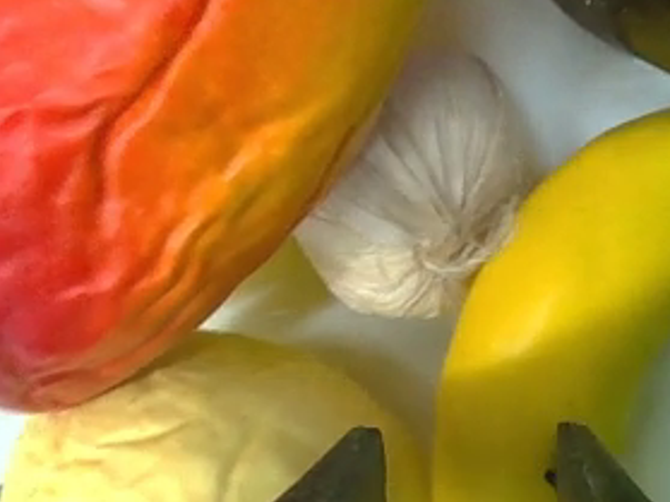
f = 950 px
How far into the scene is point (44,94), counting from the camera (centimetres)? Depth: 11.5 cm.
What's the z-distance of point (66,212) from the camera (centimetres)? Around 11.9 cm.
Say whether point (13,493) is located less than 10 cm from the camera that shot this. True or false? false
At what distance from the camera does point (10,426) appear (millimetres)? Its depth is about 201 mm.
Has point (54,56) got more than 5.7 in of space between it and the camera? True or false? false
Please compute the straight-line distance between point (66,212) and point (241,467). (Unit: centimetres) My estimate is 4.7 cm.
